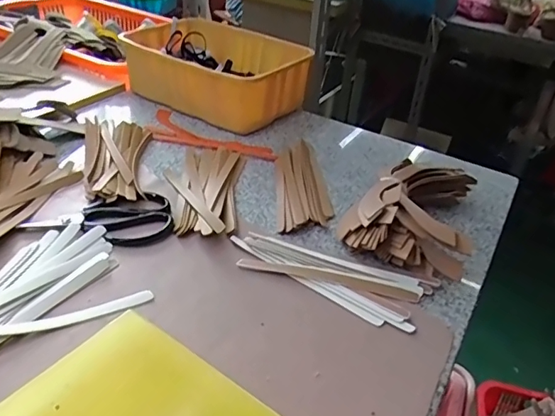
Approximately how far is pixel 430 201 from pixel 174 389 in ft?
1.412

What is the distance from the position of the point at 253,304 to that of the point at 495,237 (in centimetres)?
34.3

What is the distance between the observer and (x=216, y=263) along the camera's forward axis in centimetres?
55.3

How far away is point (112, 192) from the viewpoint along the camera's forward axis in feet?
2.075

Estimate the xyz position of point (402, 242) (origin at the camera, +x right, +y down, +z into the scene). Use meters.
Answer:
(0.142, 0.039, 0.568)

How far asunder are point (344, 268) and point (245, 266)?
0.111m

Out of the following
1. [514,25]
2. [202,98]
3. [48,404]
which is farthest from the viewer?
[514,25]

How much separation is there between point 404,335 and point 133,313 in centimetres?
26.4

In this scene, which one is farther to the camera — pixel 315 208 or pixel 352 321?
pixel 315 208

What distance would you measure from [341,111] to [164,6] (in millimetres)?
1056

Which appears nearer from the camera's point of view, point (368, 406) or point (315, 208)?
point (368, 406)

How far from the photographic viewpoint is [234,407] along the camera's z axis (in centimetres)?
39.7

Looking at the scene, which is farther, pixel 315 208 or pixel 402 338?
pixel 315 208

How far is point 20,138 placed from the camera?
26.99 inches

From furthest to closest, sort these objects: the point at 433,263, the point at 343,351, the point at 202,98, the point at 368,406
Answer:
the point at 202,98 → the point at 433,263 → the point at 343,351 → the point at 368,406

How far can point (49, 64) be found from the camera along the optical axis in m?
0.916

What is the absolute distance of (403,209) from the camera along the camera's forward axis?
58.9 cm

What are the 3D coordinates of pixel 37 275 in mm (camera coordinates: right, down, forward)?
(-249, 70, 521)

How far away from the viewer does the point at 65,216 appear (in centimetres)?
59.6

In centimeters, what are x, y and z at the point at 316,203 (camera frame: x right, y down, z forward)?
(5.2, -0.6, 67.0)

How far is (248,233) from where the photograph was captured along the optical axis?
0.606 meters

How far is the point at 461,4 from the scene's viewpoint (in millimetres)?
1691

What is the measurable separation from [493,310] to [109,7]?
1448 mm
